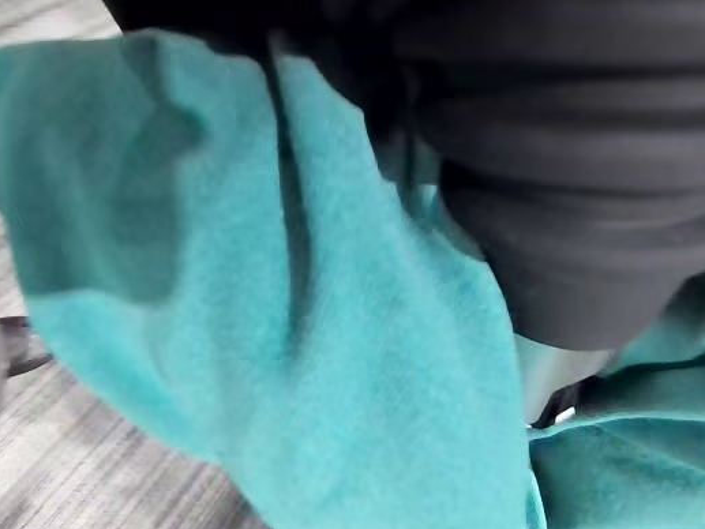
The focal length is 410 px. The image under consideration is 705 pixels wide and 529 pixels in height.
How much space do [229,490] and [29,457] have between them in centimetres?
24.2

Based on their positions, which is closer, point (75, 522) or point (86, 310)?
point (86, 310)

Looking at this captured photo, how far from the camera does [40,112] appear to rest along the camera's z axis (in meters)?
0.06

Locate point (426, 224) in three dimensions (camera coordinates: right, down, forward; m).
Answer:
(0.011, -0.006, 0.061)

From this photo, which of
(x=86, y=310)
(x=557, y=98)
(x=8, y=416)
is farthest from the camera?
(x=8, y=416)

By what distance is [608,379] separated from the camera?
0.08 m

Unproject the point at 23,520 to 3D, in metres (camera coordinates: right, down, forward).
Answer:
(-0.371, 0.289, 0.484)

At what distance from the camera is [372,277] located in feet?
0.19

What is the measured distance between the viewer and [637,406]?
73 millimetres

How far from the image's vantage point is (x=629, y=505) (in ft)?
0.28

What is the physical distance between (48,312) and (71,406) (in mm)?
570

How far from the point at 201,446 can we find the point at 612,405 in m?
0.08

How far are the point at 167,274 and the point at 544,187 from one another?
52 mm

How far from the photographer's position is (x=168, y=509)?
0.55 meters

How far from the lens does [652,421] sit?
3.22 inches

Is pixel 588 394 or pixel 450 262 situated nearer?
pixel 450 262

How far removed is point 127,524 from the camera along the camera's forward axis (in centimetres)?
52.8

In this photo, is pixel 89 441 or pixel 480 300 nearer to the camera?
pixel 480 300

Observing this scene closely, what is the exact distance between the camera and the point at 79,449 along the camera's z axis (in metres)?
0.52

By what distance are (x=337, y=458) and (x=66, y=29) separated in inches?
33.30

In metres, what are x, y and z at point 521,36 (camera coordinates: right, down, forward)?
(0.017, -0.023, 0.041)

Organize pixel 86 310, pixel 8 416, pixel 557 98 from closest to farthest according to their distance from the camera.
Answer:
pixel 557 98 → pixel 86 310 → pixel 8 416

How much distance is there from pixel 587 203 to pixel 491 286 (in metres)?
0.02
